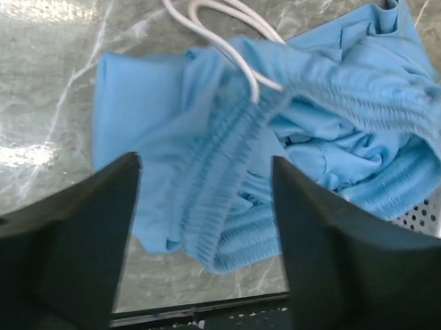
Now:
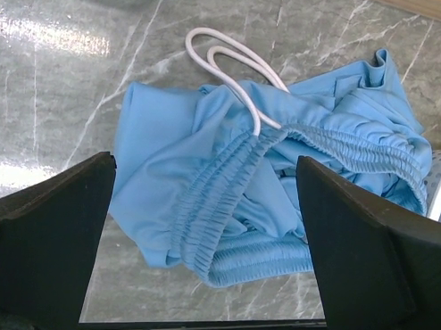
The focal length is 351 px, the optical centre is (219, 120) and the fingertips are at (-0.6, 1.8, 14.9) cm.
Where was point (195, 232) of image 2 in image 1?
[195, 219]
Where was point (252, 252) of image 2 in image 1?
[260, 229]
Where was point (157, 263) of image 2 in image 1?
[157, 249]
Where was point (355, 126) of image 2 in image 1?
[366, 79]
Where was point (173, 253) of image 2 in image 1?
[173, 238]
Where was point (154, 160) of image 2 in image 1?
[142, 144]
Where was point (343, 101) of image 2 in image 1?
[351, 52]
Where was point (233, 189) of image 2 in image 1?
[234, 168]
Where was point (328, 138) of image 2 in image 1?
[337, 96]
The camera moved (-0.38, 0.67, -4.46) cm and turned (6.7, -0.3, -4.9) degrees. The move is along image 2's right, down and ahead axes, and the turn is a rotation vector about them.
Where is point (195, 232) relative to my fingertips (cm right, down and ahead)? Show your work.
Match in image 1: (195, 219)
Lens distortion: small
Corrected for the turn = (195, 219) rotated by (-6.7, 0.3, 4.9) degrees = (185, 262)
Shift in y = 262 − 232 = 30 px
Pixels from centre = 262 − 120 = 142 px
Depth = (focal length × move down − pixels from centre × move ahead) ÷ shift = (351 × 0.67 − 142 × (-4.46)) ÷ 30 = (235.17 − (-633.32)) ÷ 30 = 868.49 ÷ 30 = 28.9 cm
Right of the camera = (x − centre x) × depth ÷ focal length = (195 − 219) × 28.9 ÷ 351 = -2.0 cm
Down from the camera = (y − centre y) × depth ÷ focal length = (232 − 120) × 28.9 ÷ 351 = 9.2 cm
From the fingertips = (right, down, depth) − fingertips = (-2.0, 9.2, 28.9) − (-0.6, 1.8, 14.9) = (-1.4, 7.4, 14.0) cm
Between the fingers? no
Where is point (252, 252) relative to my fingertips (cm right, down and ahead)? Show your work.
Match in image 1: (260, 229)
Lens distortion: small
Corrected for the turn = (260, 229) rotated by (-6.7, 0.3, 4.9) degrees = (252, 279)
Shift in y = 279 − 252 = 27 px
Pixels from centre = 279 − 120 = 159 px
Depth = (focal length × move down − pixels from centre × move ahead) ÷ shift = (351 × 0.67 − 159 × (-4.46)) ÷ 27 = (235.17 − (-709.14)) ÷ 27 = 944.31 ÷ 27 = 35.0 cm
Right of the camera = (x − centre x) × depth ÷ focal length = (252 − 219) × 35.0 ÷ 351 = 3.3 cm
Down from the camera = (y − centre y) × depth ÷ focal length = (252 − 120) × 35.0 ÷ 351 = 13.2 cm
From the fingertips = (right, down, depth) − fingertips = (3.3, 13.2, 35.0) − (-0.6, 1.8, 14.9) = (3.9, 11.4, 20.1) cm
Between the fingers? no
